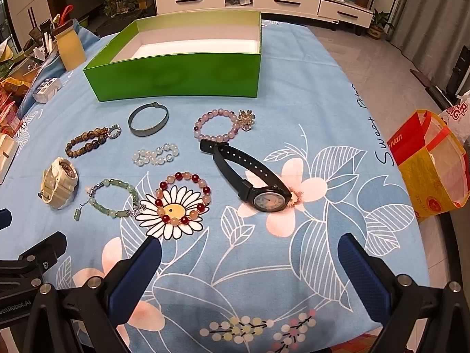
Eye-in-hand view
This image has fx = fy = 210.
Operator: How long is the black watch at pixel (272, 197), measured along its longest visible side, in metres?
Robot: Roughly 0.107 metres
